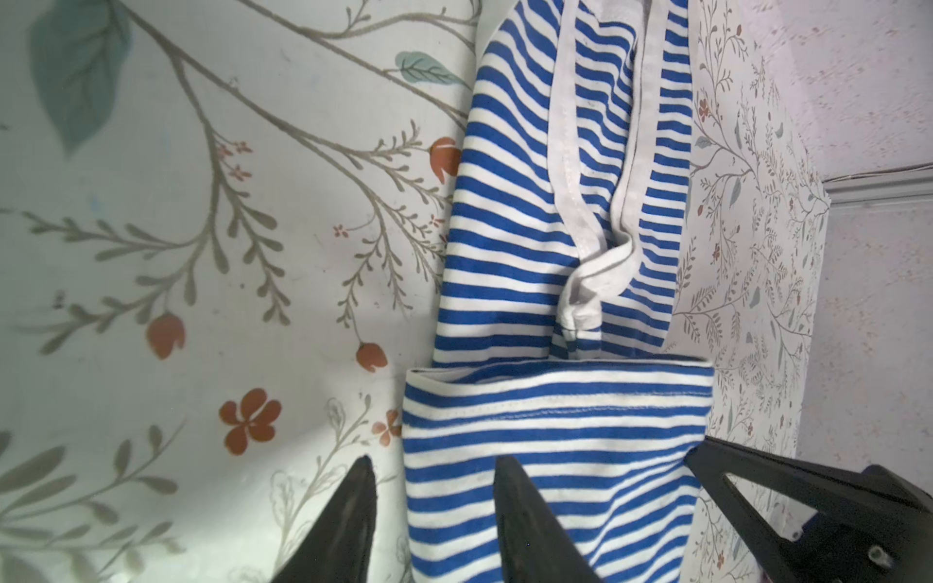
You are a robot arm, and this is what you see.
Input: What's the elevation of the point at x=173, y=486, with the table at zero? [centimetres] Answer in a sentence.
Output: It's 0.0 cm up.
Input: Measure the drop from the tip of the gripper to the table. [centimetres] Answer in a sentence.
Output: The tips are 3.0 cm up.
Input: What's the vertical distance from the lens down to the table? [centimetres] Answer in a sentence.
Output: The camera is at 10.8 cm.
